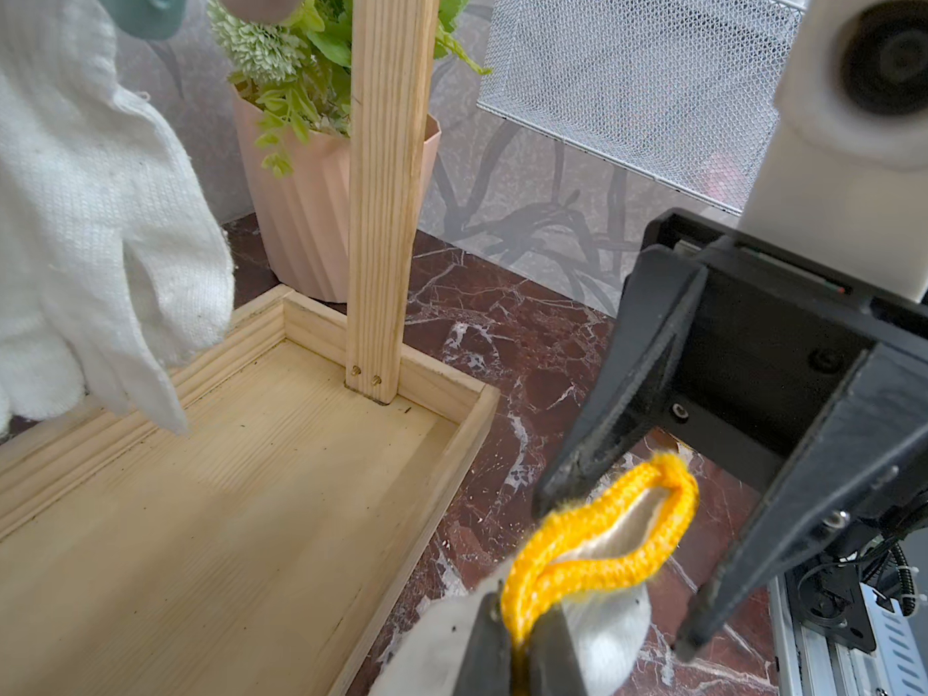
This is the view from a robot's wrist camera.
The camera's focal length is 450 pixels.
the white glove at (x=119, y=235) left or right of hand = left
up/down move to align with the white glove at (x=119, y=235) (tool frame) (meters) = up: 0.052
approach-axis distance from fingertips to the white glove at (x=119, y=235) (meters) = 0.109
